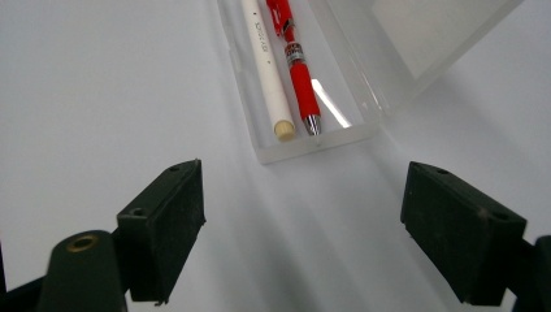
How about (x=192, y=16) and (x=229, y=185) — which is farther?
(x=192, y=16)

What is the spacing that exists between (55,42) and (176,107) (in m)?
0.124

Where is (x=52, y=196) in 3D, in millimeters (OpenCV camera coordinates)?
(-128, 24, 161)

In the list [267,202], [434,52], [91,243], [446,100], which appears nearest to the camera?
[91,243]

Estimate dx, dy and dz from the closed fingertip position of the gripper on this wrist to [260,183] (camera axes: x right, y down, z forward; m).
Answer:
(-0.017, 0.009, 0.044)

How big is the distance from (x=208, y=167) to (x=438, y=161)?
12.9 centimetres

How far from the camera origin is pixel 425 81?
0.130 m

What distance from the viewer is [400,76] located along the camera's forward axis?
143mm

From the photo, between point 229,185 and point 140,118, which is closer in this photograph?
point 229,185

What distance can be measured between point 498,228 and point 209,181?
0.130 meters

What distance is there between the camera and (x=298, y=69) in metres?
0.176

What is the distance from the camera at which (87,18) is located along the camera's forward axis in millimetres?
226

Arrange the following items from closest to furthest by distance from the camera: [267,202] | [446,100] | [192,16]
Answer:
1. [267,202]
2. [446,100]
3. [192,16]

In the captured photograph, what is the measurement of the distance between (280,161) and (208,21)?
0.131 m

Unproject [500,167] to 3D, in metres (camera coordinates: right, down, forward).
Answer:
(0.123, 0.006, 0.153)

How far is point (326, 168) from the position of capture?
158mm

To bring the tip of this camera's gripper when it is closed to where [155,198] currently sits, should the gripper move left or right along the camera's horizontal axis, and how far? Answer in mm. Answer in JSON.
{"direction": "left", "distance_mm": 39}

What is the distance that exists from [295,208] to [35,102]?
19.1cm

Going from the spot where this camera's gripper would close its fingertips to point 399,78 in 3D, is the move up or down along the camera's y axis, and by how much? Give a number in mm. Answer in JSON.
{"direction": "up", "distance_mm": 46}

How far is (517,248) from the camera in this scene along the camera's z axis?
0.064 metres

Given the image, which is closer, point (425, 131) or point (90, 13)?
point (425, 131)

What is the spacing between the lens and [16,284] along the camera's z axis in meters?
0.141

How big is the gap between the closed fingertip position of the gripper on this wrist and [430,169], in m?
0.047

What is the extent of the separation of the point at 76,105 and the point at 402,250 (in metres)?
0.217

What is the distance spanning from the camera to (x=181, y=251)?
0.079 meters

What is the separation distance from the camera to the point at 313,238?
14.3 centimetres

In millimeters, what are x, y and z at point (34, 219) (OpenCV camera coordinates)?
(-134, 35, 156)
